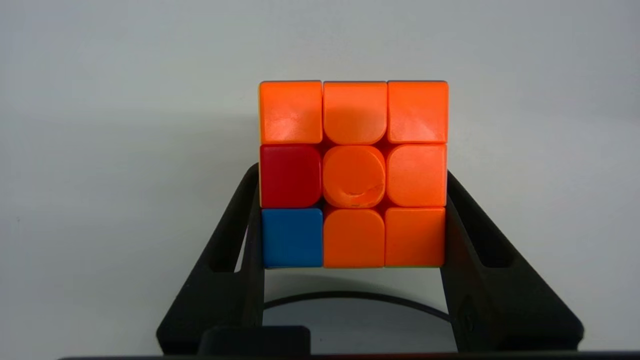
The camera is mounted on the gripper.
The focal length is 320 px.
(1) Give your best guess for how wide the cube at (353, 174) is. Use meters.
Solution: About 0.020 meters.
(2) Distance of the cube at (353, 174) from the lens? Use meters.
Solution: About 0.102 meters.
